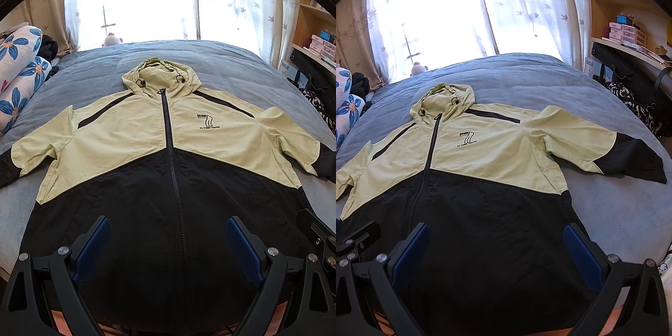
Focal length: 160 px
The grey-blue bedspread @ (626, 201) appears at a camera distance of 23.3 centimetres.
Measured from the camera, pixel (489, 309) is 13.5 centimetres away.
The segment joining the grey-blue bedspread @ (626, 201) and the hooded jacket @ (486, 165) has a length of 29.1 centimetres.
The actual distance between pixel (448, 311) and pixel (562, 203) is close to 23.5 centimetres.
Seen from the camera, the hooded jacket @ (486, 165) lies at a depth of 31.7 centimetres.
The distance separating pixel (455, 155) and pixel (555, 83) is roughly 57.1 centimetres.
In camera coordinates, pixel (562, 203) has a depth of 24.1 centimetres.
